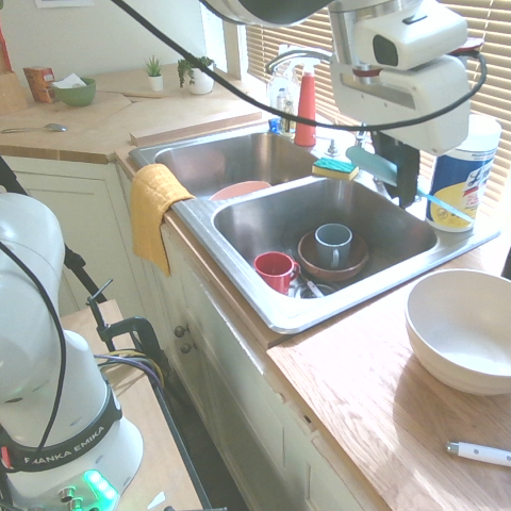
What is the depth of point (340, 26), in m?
0.371
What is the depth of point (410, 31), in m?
0.330
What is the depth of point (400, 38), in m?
0.328
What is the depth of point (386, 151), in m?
0.471
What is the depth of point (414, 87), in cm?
33.9
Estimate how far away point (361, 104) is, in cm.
45.5
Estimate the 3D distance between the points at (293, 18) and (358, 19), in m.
0.066
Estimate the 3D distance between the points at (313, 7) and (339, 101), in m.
0.192
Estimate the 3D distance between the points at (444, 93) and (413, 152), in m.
0.104
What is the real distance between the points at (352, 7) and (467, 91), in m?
0.120
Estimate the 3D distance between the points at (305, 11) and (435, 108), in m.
0.128
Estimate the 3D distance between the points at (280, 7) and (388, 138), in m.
0.199
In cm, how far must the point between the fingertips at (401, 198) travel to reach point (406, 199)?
2.0
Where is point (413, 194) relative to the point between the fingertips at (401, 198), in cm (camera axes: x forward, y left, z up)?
-2.0, -0.9, 0.2
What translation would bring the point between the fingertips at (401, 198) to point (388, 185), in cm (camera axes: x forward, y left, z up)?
-0.5, 1.8, 1.5
